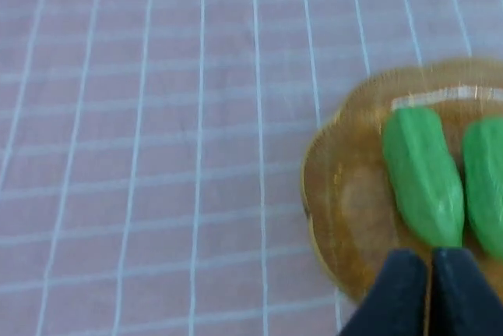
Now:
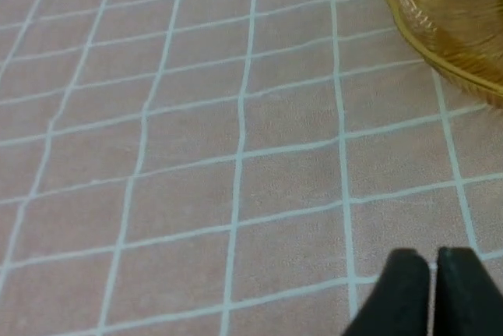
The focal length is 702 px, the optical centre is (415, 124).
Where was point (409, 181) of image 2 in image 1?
out of view
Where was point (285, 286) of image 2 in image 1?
out of view
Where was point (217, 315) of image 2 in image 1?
out of view
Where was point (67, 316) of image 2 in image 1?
out of view
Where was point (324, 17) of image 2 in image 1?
[254, 184]
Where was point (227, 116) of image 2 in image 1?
[182, 277]
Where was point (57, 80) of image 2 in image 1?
[44, 223]
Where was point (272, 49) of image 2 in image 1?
[215, 213]
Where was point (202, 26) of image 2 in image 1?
[158, 179]
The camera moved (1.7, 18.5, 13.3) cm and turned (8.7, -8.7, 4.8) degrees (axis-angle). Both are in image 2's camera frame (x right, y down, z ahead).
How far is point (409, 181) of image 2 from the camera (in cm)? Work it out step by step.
In image 1: out of view, so can't triangulate
Depth by eye ≈ 28.3 cm
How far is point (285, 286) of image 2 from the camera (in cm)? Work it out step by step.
In image 1: out of view, so can't triangulate
Depth by eye ≈ 25.6 cm
